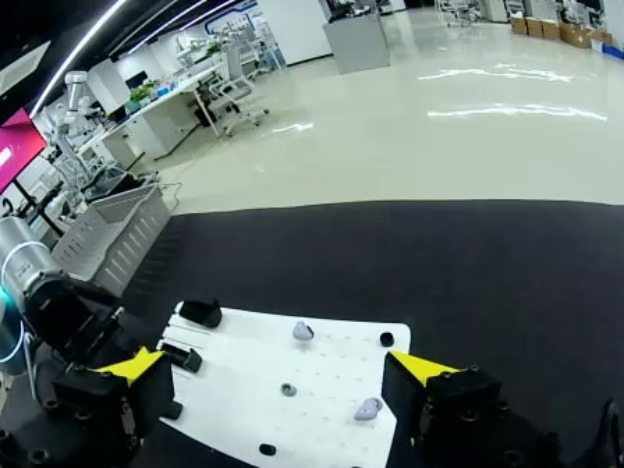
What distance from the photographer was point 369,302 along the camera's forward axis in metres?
0.29

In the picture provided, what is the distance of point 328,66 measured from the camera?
161.66 inches

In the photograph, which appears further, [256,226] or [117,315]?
[256,226]

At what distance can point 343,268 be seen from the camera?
1.098ft

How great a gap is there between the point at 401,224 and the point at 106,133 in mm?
4463

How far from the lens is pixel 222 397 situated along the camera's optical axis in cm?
25.5

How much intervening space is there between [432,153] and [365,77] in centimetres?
200.6

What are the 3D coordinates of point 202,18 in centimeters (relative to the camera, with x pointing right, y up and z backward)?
(-227.7, 488.6, -494.9)

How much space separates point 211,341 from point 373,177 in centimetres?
158.4

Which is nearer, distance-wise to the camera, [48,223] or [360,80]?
[48,223]

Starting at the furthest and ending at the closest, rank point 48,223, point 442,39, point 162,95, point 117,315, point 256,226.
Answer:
point 442,39 → point 162,95 → point 48,223 → point 256,226 → point 117,315

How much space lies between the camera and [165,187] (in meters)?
2.81

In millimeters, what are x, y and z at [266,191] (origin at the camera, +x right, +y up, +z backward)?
(-311, 297, -2022)

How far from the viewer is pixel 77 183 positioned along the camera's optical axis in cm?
233.0

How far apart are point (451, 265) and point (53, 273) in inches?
17.30

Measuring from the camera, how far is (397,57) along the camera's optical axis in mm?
3475

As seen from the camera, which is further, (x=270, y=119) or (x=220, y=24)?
(x=220, y=24)

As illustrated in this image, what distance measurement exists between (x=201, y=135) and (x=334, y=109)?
6.286 ft

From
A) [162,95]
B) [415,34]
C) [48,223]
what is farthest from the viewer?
[415,34]

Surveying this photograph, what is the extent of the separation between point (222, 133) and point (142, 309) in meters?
3.36

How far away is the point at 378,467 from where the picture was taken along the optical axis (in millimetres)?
173

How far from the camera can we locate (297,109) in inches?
119.51

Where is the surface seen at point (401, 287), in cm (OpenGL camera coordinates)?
(9.4, -5.4, -29.2)
